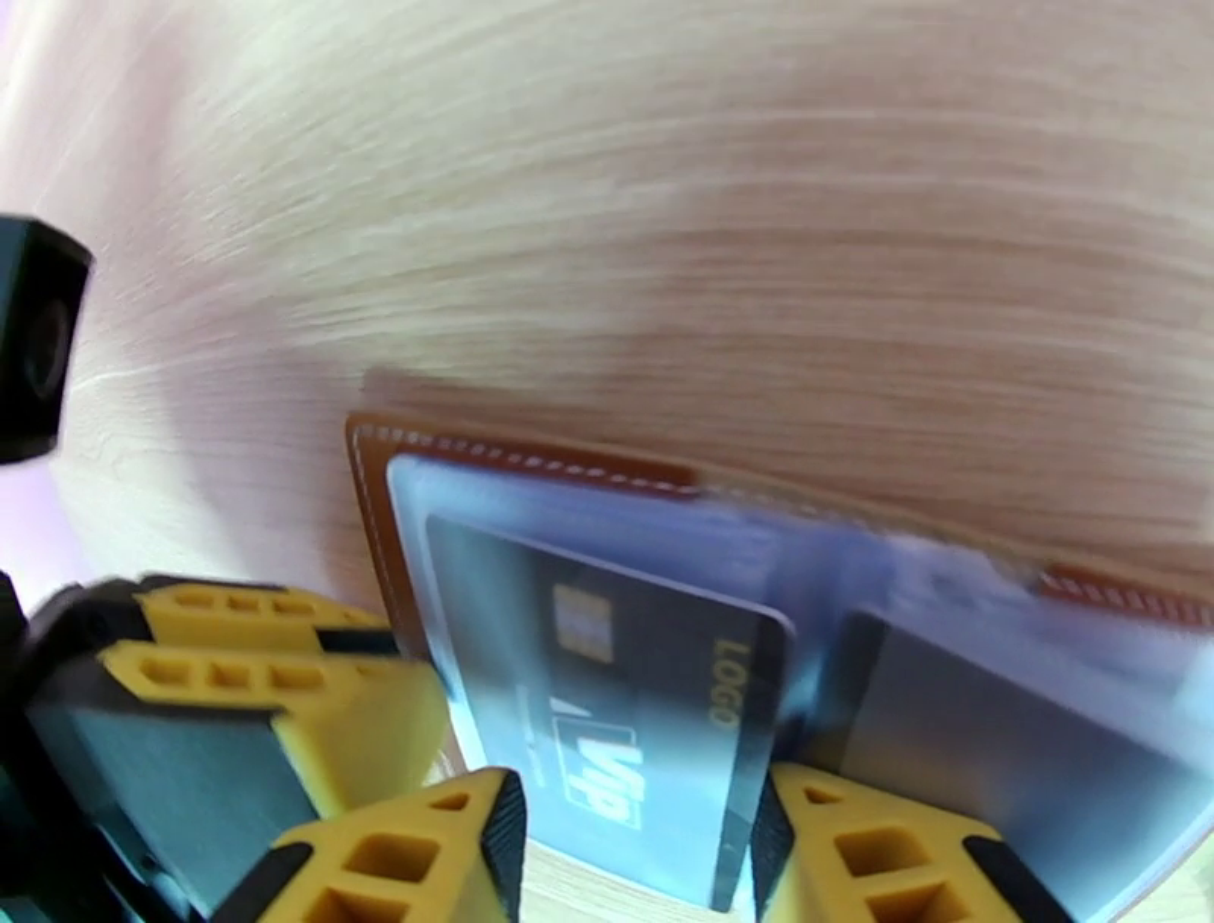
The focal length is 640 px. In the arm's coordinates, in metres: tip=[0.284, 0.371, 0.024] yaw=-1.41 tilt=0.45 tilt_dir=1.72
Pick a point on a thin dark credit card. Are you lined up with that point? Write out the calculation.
Thin dark credit card: at (621, 686)
Going straight down, the gripper lands at: (649, 781)
Offset right in the picture ≈ -0.005 m
Offset up in the picture ≈ 0.020 m
Picture right, in the arm's axes = (cos(yaw), sin(yaw)) = (cos(-1.41), sin(-1.41)) = (0.160, -0.987)
Picture up, in the arm's axes = (-sin(yaw), cos(yaw)) = (0.987, 0.160)
Move = offset right · picture right + offset up · picture up = -0.005 · (0.160, -0.987) + 0.020 · (0.987, 0.160) = (0.019, 0.008) m
Target = tip + move = (0.284, 0.371) + (0.019, 0.008) = (0.303, 0.379) m
Length of the move = √(0.019² + 0.008²) = 0.021 m
Lined up (within 0.02 m)? 0.021 ≥ 0.02, so no
